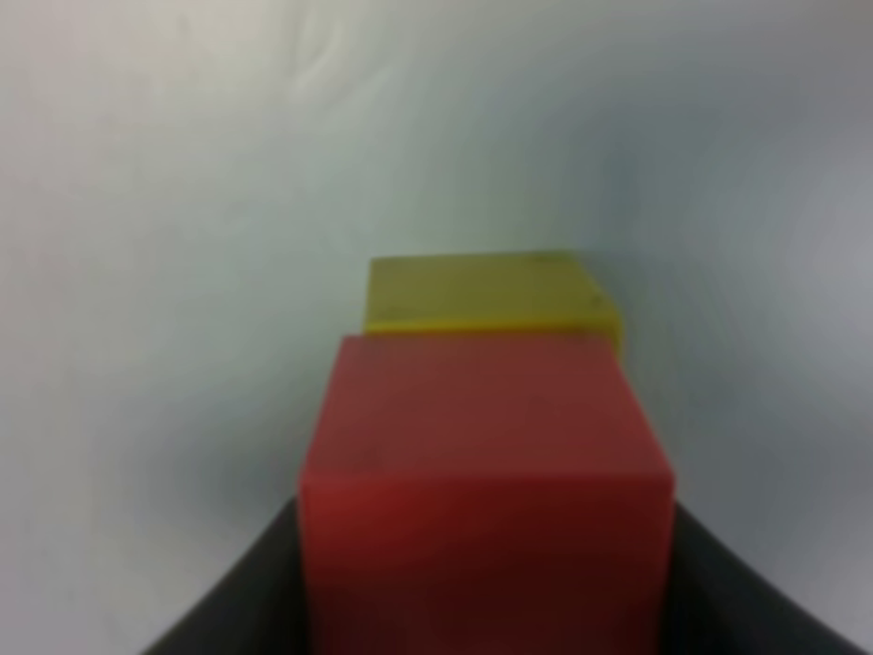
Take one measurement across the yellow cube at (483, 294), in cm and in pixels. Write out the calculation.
Actual size ≈ 4.4 cm
Opposite edges: (368, 284), (615, 306)
Apparent size = √((615 - 368)² + (306 - 284)²) = 248 px
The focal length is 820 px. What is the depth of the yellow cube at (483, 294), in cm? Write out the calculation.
Depth = focal length · actual size / apparent size = 820 · 4.4 / 248 = 14.5 cm
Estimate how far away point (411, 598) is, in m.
0.102
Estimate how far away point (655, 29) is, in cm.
15.3
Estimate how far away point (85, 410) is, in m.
0.167
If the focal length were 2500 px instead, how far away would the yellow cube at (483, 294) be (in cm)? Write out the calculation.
Depth = focal length · actual size / apparent size = 2500 · 4.4 / 248 = 44.4 cm
